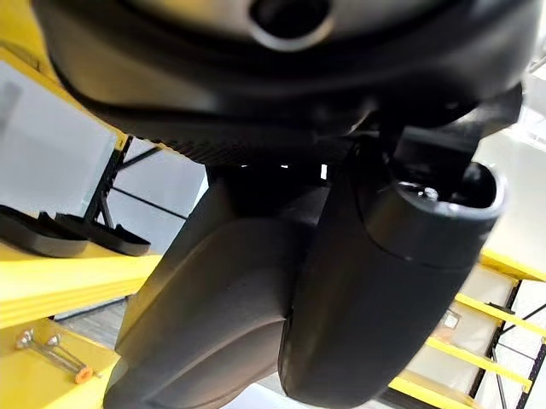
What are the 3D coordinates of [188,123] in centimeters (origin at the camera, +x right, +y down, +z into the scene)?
(-2.1, -2.0, 5.6)

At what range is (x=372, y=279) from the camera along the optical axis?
2.49 inches

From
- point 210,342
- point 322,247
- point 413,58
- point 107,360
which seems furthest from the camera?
point 107,360

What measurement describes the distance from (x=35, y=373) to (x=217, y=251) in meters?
0.89

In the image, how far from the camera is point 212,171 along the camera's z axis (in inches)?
4.89

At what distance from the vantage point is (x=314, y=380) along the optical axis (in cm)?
8.4

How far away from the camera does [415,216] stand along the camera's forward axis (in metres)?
0.05

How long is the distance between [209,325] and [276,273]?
0.04 metres

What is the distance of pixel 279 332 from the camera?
11.3 centimetres

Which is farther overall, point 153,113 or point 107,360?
point 107,360

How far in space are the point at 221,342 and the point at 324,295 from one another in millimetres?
63

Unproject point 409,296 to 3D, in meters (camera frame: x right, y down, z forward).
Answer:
(0.031, 0.020, 0.065)

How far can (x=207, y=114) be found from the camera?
0.06m

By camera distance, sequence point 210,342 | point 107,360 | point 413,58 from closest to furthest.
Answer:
1. point 413,58
2. point 210,342
3. point 107,360

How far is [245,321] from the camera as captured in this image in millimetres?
101

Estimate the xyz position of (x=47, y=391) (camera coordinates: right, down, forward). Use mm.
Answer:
(-569, 421, 610)

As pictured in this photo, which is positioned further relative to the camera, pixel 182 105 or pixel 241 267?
pixel 241 267

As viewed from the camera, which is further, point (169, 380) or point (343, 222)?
point (169, 380)

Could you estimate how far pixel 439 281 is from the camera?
0.201 ft

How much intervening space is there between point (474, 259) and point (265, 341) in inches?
3.60

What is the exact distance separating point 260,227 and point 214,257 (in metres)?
0.02

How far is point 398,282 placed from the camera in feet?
0.20
